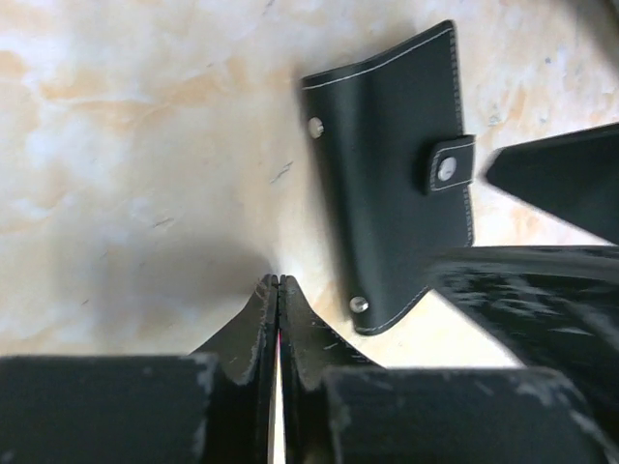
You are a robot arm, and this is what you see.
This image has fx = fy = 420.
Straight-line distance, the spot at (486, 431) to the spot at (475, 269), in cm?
7.5

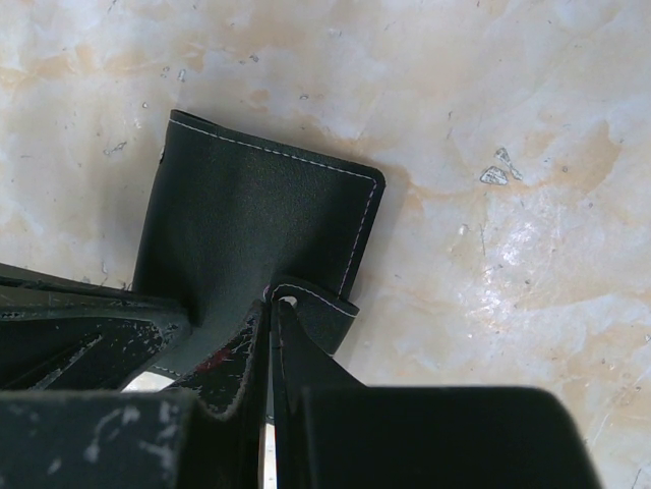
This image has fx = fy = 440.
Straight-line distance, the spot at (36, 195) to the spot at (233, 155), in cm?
9.8

